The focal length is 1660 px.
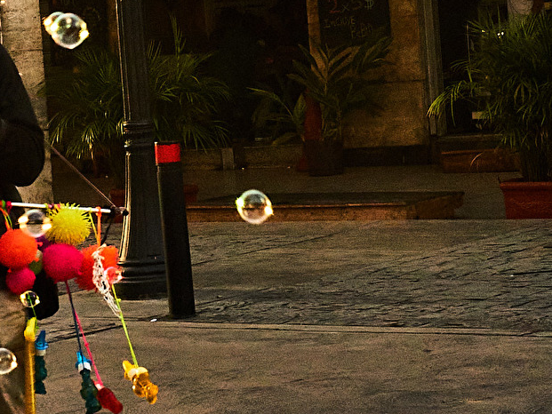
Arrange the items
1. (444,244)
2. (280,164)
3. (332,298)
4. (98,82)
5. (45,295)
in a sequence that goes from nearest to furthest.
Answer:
(45,295) → (332,298) → (444,244) → (98,82) → (280,164)

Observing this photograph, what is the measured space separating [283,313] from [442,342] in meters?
1.40

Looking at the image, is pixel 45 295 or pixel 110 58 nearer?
pixel 45 295

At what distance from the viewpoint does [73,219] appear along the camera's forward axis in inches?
192

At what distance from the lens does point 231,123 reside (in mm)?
19060

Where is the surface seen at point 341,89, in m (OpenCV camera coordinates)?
(0.70, -1.25, 17.75)

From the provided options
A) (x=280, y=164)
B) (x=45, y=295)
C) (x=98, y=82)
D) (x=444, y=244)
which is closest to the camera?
(x=45, y=295)

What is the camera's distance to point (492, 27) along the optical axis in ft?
43.9

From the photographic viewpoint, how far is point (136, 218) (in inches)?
429

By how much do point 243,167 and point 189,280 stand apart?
907 cm

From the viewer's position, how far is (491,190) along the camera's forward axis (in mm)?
15352

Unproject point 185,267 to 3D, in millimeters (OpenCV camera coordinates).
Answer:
(-528, 355, 9663)

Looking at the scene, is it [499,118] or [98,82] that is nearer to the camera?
[499,118]

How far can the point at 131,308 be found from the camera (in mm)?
10279

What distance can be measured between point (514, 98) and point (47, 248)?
8375mm

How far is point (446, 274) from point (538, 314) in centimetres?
160

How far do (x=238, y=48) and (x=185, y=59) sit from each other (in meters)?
3.45

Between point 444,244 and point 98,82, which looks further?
point 98,82

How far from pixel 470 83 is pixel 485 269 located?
3284 millimetres

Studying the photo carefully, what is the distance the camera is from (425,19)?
1787 cm

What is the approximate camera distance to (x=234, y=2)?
62.5 ft

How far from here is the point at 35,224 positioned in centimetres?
473

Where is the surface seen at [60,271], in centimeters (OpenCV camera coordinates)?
(-63, 19, 478)
